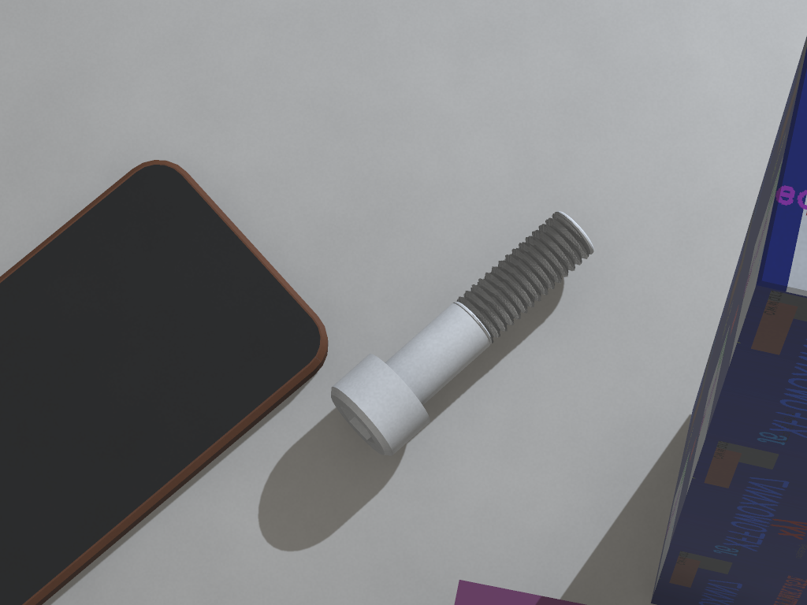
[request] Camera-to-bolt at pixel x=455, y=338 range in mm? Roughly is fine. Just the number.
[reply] 867
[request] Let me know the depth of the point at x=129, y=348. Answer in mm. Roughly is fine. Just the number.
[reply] 879
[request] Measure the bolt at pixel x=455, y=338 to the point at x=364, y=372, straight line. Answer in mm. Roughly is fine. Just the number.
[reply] 27
